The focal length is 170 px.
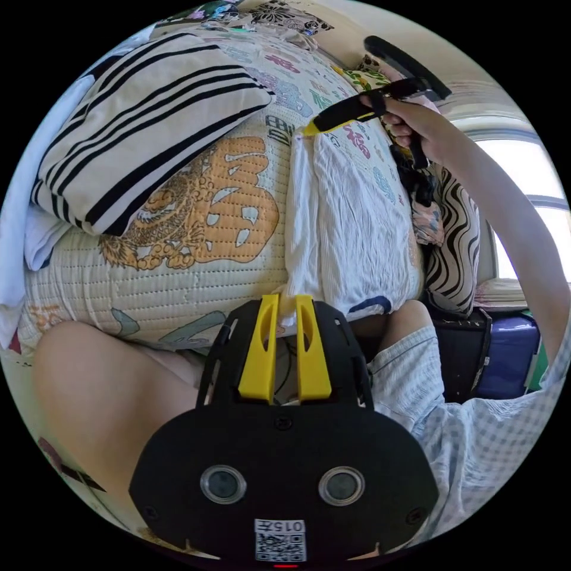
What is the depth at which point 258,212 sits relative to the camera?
0.162m

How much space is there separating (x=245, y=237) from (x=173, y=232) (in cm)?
6.7

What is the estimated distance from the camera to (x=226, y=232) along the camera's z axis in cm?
14.4

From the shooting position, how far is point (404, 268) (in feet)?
1.300

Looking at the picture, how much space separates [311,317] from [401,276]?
40.7 cm

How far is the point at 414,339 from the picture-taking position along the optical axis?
1.165ft

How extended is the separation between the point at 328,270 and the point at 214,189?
15.7 centimetres

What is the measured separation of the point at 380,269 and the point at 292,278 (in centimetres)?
23.9

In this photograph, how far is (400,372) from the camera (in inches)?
11.49

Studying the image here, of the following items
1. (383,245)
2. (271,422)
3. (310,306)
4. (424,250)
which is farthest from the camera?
(424,250)

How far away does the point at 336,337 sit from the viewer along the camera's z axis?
0.085 meters

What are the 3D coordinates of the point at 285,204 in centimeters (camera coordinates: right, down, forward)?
(-0.4, -10.3, 18.3)

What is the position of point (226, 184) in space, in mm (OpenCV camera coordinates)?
(-62, -106, 139)

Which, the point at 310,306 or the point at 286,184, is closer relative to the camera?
the point at 310,306

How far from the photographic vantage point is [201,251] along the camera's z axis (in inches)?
5.19

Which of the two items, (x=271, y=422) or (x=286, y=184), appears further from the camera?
(x=286, y=184)

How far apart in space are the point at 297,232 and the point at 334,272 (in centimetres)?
7.0

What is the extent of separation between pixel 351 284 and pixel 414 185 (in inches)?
31.59

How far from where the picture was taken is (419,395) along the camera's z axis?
0.238 meters

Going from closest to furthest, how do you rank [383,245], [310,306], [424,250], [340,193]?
1. [310,306]
2. [340,193]
3. [383,245]
4. [424,250]

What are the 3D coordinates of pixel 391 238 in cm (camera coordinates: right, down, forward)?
(25.1, -13.1, 35.3)

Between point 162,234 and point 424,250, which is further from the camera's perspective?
point 424,250

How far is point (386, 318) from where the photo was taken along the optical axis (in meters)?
0.490
